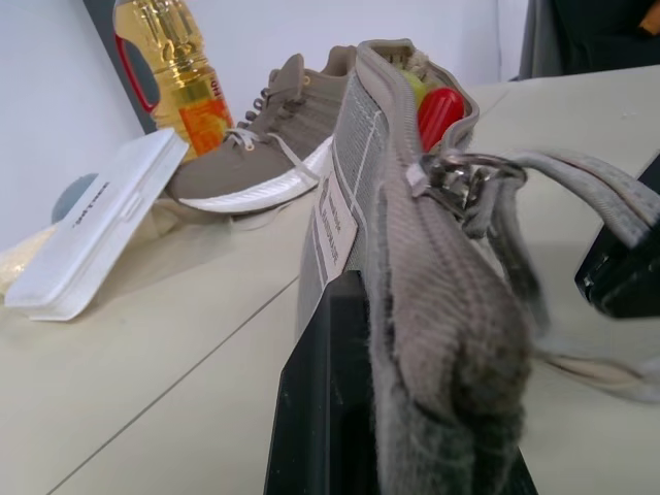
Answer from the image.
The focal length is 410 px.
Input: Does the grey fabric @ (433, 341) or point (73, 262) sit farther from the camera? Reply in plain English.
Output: Point (73, 262).
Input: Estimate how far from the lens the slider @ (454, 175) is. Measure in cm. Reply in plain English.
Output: Its depth is about 7.1 centimetres.
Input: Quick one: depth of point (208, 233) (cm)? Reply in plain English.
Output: It's about 38.1 centimetres away.
